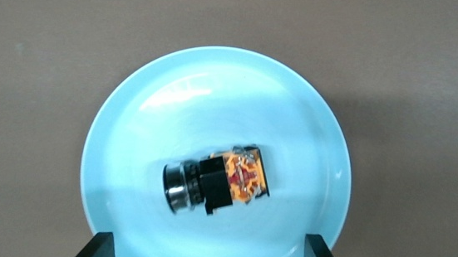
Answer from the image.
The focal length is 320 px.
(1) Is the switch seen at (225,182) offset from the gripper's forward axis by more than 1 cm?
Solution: Yes
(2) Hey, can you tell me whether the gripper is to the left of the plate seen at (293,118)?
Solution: Yes
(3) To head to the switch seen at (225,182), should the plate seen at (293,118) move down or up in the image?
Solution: Down
